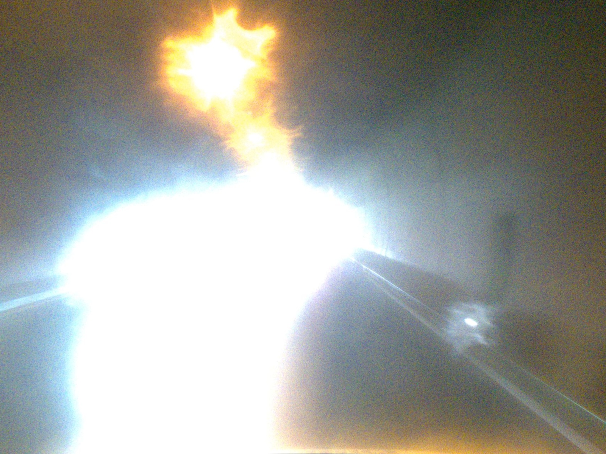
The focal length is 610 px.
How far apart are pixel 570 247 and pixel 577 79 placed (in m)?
2.29

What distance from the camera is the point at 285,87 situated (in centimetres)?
1627

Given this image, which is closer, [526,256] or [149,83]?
[526,256]

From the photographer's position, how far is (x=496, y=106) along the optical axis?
11.4 metres

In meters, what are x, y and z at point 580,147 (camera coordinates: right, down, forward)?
(3.82, -1.04, 8.33)

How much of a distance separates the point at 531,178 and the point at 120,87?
35.1 feet

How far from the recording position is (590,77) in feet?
25.8

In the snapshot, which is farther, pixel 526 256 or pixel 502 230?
pixel 502 230

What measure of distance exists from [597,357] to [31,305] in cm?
952

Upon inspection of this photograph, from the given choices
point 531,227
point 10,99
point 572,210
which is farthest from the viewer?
point 10,99

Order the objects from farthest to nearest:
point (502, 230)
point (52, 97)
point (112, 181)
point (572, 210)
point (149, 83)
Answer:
point (112, 181), point (149, 83), point (52, 97), point (502, 230), point (572, 210)

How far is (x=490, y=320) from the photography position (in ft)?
40.0

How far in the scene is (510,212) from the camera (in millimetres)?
11514

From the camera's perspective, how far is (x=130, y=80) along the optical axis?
50.1ft

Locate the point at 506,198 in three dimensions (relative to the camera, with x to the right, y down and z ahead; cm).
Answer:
(386, -52, 1152)

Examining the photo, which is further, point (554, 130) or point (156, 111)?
point (156, 111)

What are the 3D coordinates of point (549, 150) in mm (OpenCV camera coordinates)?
(3784, -1129, 9300)

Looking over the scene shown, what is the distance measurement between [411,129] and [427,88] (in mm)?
3719

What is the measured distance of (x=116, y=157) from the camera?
20.9 meters

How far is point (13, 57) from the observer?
12.4 m

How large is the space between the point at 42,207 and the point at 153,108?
15.0 ft

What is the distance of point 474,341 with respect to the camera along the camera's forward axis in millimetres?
8364

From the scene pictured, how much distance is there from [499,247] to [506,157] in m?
1.91
